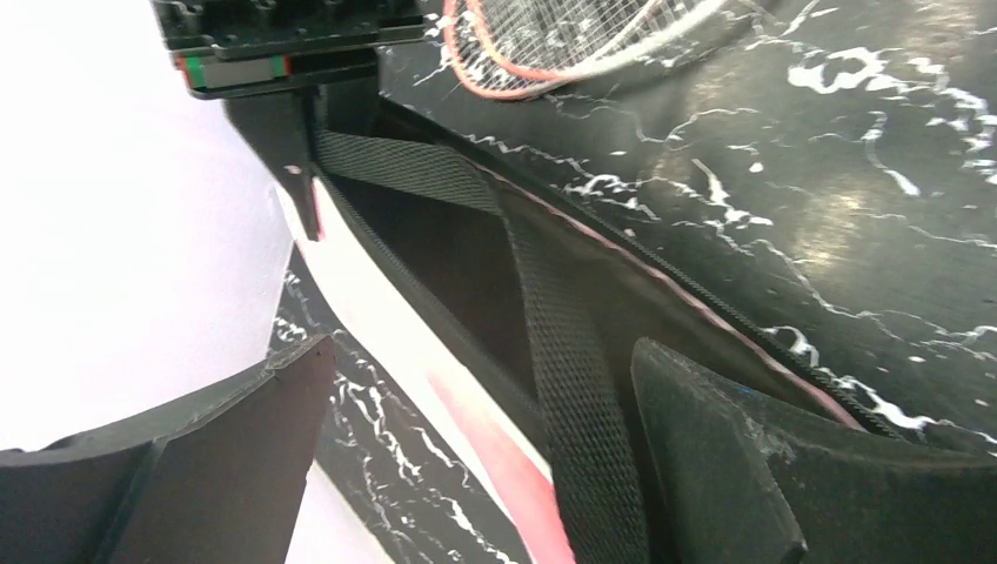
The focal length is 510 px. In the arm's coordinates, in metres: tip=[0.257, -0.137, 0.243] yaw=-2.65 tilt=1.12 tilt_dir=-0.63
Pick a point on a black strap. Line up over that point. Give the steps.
Black strap: pixel (420, 169)
Going straight down, the gripper lands at: (727, 335)
Error right in the picture ≈ -0.025 m
Error up in the picture ≈ 0.057 m
Picture right, in the arm's axes = (cos(yaw), sin(yaw)) = (cos(-2.65), sin(-2.65)) = (-0.882, -0.472)
Picture up, in the arm's axes = (-sin(yaw), cos(yaw)) = (0.472, -0.882)
Move = error right × picture right + error up × picture up = -0.025 × (-0.882, -0.472) + 0.057 × (0.472, -0.882) = (0.049, -0.038) m
New position = tip + move = (0.257, -0.137) + (0.049, -0.038) = (0.306, -0.175) m
Length of the move = √(0.049² + (-0.038)²) = 0.062 m
Lined up before moving (within 0.02 m)? 0.062 ≥ 0.02, so no
